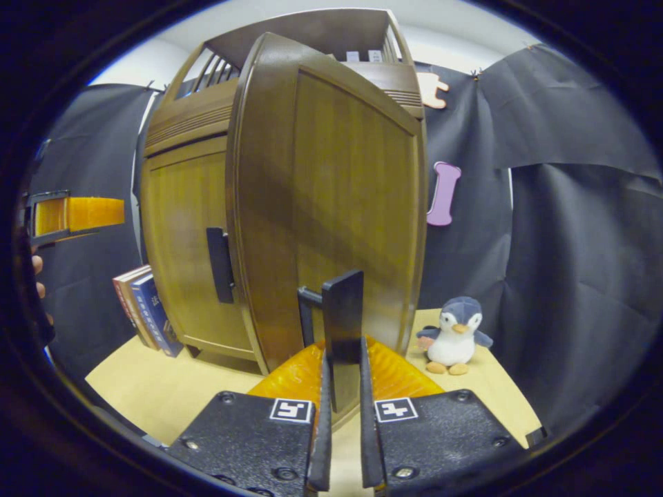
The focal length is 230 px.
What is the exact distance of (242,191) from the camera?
0.117 m

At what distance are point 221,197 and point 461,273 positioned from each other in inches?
38.18

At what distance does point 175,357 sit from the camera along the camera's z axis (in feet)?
1.580

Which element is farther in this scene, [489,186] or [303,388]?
[489,186]

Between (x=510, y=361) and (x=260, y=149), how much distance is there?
1.119 meters

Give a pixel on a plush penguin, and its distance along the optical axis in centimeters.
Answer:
[453, 335], 42.1 centimeters

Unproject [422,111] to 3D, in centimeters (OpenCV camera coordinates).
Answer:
(13.1, -23.4, 24.9)

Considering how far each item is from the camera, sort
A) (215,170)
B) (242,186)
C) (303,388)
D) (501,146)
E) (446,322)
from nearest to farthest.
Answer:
(303,388) < (242,186) < (215,170) < (446,322) < (501,146)

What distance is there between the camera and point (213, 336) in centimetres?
42.1

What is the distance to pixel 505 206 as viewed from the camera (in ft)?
2.444

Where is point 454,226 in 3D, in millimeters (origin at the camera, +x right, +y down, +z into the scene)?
(525, -109, 837)

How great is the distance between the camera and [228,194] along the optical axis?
117 mm

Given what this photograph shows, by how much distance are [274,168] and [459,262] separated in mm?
963

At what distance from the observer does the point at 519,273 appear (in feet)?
2.164

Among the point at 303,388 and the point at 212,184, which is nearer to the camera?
the point at 303,388

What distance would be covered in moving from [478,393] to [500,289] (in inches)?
27.03

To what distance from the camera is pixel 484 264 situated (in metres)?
0.828

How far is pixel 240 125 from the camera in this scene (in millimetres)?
104
